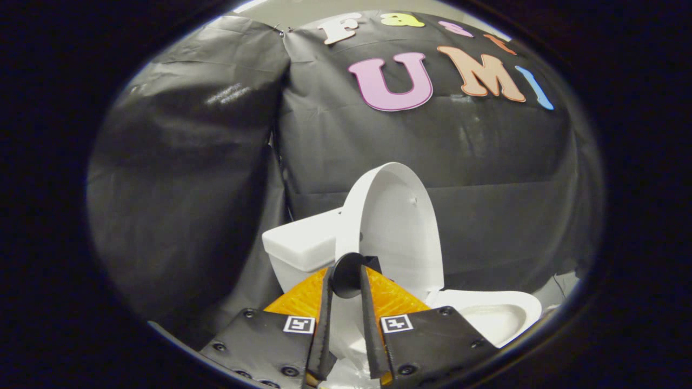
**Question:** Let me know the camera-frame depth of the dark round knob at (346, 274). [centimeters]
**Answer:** 13

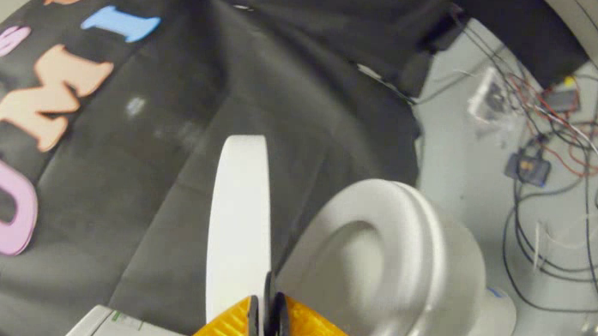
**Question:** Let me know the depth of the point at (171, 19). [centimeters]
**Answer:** 74

